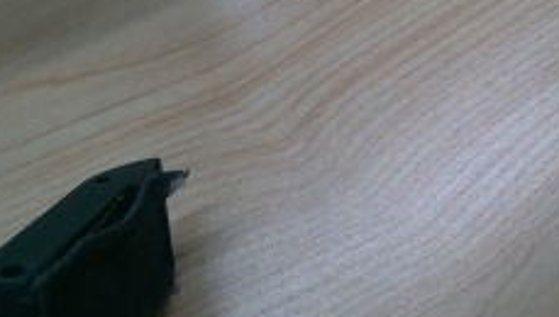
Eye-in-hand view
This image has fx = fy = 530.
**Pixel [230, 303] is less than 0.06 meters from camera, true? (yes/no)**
No

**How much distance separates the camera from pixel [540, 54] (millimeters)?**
114 millimeters

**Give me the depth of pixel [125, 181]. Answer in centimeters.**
8.2 centimeters

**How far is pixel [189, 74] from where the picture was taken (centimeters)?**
12.3 centimeters

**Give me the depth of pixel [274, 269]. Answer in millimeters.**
99 millimeters

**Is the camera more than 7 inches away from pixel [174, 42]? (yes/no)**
No

